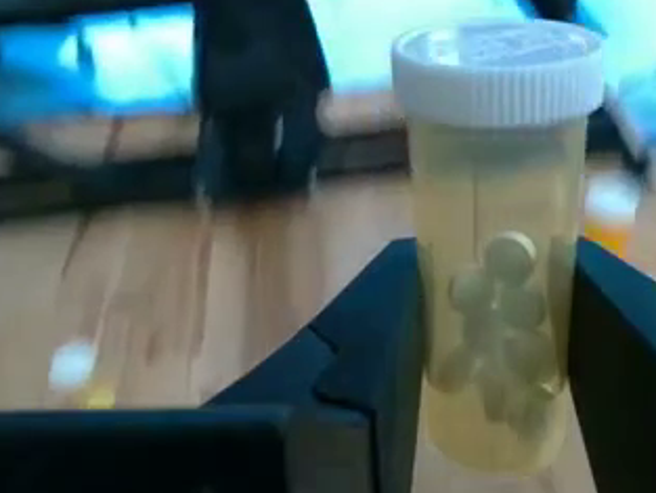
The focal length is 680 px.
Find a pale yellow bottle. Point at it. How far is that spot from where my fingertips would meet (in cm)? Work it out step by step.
Where the fingertips would meet: pixel (496, 265), depth ≈ 10.9 cm
Pale yellow bottle: pixel (497, 82), depth ≈ 7.8 cm
Ahead = object depth - fingertip depth = 7.8 - 10.9 = -3.1 cm
Right of the fingertips ≈ -0.3 cm
Down from the fingertips ≈ -2.6 cm
Distance = √(ahead² + right² + down²) = √((-3.1)² + (-0.3)² + (-2.6)²) = 4.1 cm
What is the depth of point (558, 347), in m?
0.094
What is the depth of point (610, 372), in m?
0.078
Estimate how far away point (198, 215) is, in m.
0.656
